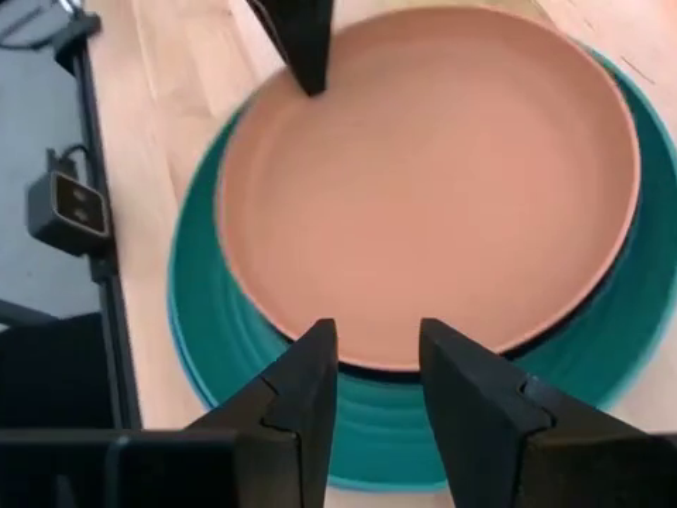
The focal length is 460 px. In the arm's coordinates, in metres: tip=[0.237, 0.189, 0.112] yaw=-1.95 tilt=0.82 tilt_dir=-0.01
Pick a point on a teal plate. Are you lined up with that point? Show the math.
Teal plate: at (590, 359)
Spot straight below the gripper: (461, 392)
Offset right in the picture ≈ 0.056 m
Offset up in the picture ≈ 0.010 m
Picture right, in the arm's axes = (cos(yaw), sin(yaw)) = (cos(-1.95), sin(-1.95)) = (-0.370, -0.929)
Picture up, in the arm's axes = (-sin(yaw), cos(yaw)) = (0.929, -0.370)
Move = offset right * picture right + offset up * picture up = 0.056 * (-0.370, -0.929) + 0.010 * (0.929, -0.370) = (-0.011, -0.056) m
New position = tip + move = (0.237, 0.189) + (-0.011, -0.056) = (0.226, 0.133) m
Length of the move = sqrt((-0.011)^2 + (-0.056)^2) = 0.057 m
Lined up (within 0.02 m)? 0.057 >= 0.02, so no
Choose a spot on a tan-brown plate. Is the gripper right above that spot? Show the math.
Tan-brown plate: at (430, 188)
Spot straight below the gripper: (461, 392)
Offset right in the picture ≈ -0.001 m
Offset up in the picture ≈ 0.094 m
Picture right, in the arm's axes = (cos(yaw), sin(yaw)) = (cos(-1.95), sin(-1.95)) = (-0.370, -0.929)
Picture up, in the arm's axes = (-sin(yaw), cos(yaw)) = (0.929, -0.370)
Move = offset right * picture right + offset up * picture up = -0.001 * (-0.370, -0.929) + 0.094 * (0.929, -0.370) = (0.088, -0.034) m
New position = tip + move = (0.237, 0.189) + (0.088, -0.034) = (0.325, 0.155) m
Length of the move = sqrt(0.088^2 + (-0.034)^2) = 0.094 m
Lined up (within 0.02 m)? 0.094 >= 0.02, so no
